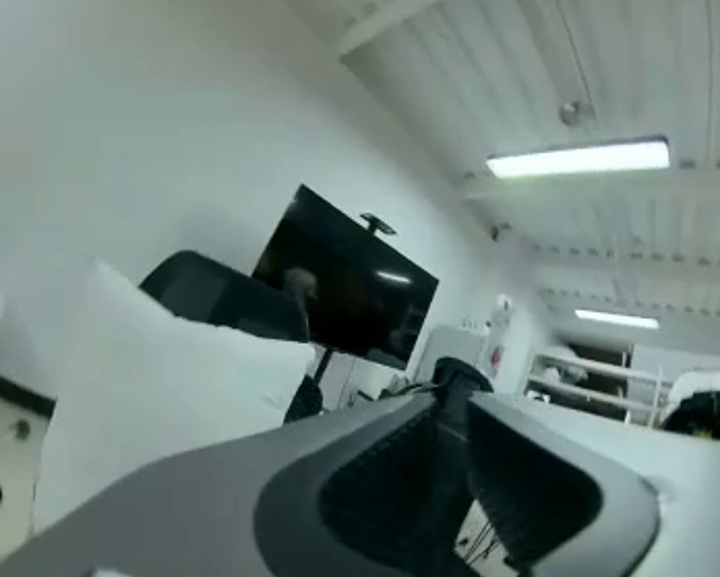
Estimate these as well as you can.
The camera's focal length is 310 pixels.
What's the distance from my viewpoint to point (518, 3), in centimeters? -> 109.7 cm
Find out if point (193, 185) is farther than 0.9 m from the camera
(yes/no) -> Yes
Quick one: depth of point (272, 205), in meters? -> 1.896 m
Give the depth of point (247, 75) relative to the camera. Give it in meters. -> 1.670 m
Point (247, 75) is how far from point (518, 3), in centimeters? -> 160.4 cm
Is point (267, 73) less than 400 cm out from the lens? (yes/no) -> Yes
